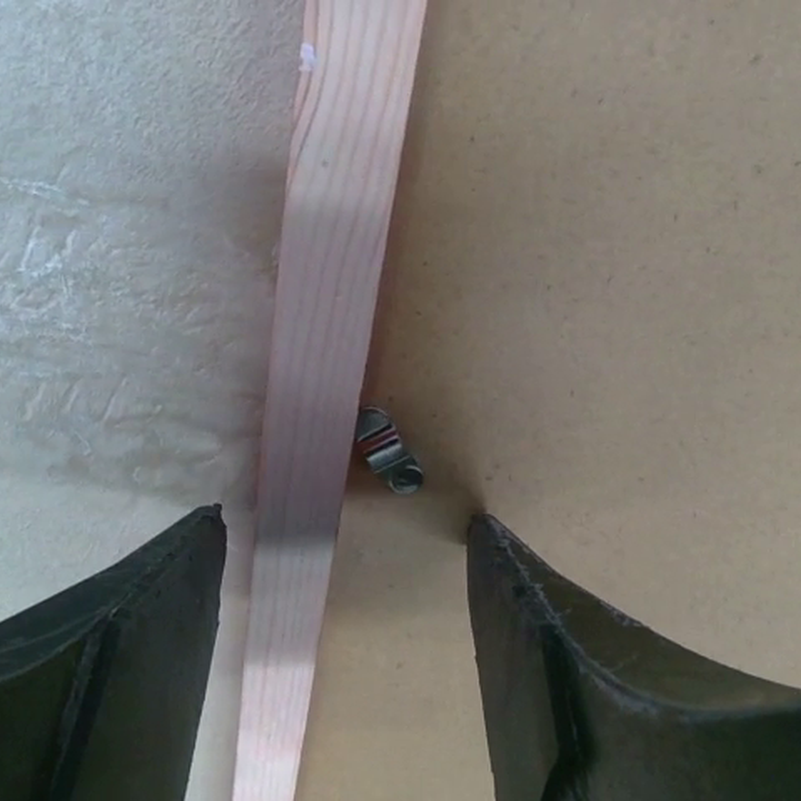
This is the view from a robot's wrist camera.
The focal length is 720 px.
Input: How far does the small metal clip lie from the point of view of this shot?
1. 0.07 metres 2. 0.27 metres 3. 0.14 metres
Output: 3. 0.14 metres
Input: For this frame, decide whether the end effector is aligned with the small metal clip to within 0.041 metres.
1. No 2. Yes
Output: 2. Yes
